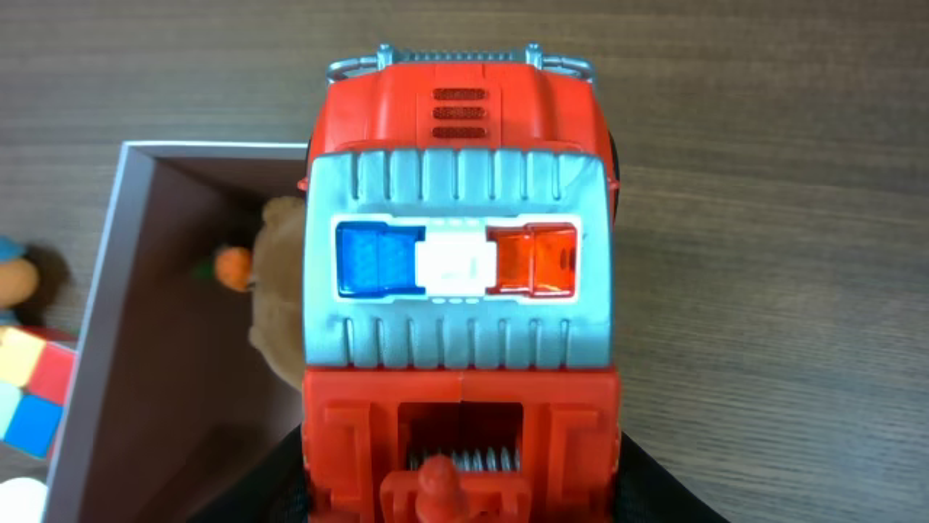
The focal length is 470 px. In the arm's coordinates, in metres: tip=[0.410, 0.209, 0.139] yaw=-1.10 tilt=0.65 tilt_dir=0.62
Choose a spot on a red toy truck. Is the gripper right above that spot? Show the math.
Red toy truck: pixel (462, 180)
Where the gripper would land: (459, 432)
Gap right in the picture ~ 0.005 m
Gap up in the picture ~ 0.039 m
Picture right, in the arm's axes = (cos(yaw), sin(yaw)) = (cos(-1.10), sin(-1.10)) = (0.454, -0.891)
Picture up, in the arm's axes = (-sin(yaw), cos(yaw)) = (0.891, 0.454)
Move = gap right * picture right + gap up * picture up = 0.005 * (0.454, -0.891) + 0.039 * (0.891, 0.454) = (0.037, 0.013) m
Goal = tip + move = (0.410, 0.209) + (0.037, 0.013) = (0.447, 0.222) m
Distance to move = sqrt(0.037**2 + 0.013**2) = 0.039 m
Lined up (within 0.02 m)? 0.039 >= 0.02, so no
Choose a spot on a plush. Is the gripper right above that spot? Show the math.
Plush: pixel (276, 334)
Where the gripper would land: (459, 432)
Gap right in the picture ~ -0.082 m
Gap up in the picture ~ 0.025 m
Picture right, in the arm's axes = (cos(yaw), sin(yaw)) = (cos(-1.10), sin(-1.10)) = (0.454, -0.891)
Picture up, in the arm's axes = (-sin(yaw), cos(yaw)) = (0.891, 0.454)
Move = gap right * picture right + gap up * picture up = -0.082 * (0.454, -0.891) + 0.025 * (0.891, 0.454) = (-0.015, 0.084) m
Goal = tip + move = (0.410, 0.209) + (-0.015, 0.084) = (0.395, 0.293) m
Distance to move = sqrt((-0.015)**2 + 0.084**2) = 0.085 m
Lined up (within 0.02 m)? 0.085 >= 0.02, so no
